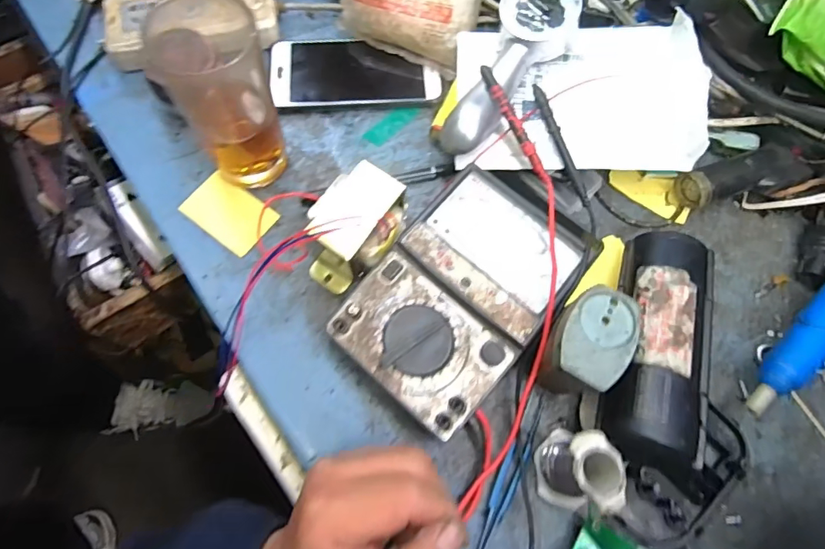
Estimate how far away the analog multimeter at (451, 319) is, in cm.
35.6
